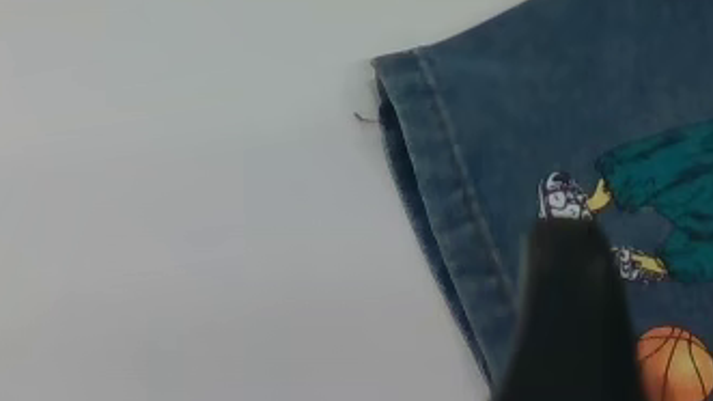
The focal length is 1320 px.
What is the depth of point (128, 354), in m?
0.444
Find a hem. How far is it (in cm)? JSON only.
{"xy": [436, 190], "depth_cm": 47.6}
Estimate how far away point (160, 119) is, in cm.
49.9
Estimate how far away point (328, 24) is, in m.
0.526
